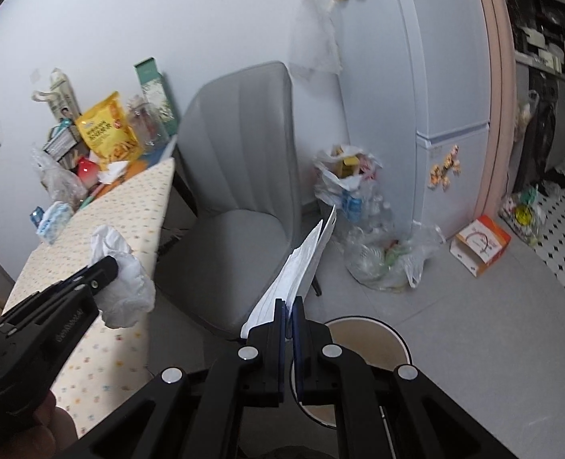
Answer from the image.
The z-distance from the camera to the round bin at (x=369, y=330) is fifty centimetres.
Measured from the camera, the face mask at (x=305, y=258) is fifteen centimetres away.
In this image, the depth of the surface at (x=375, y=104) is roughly eighty-two centimetres.
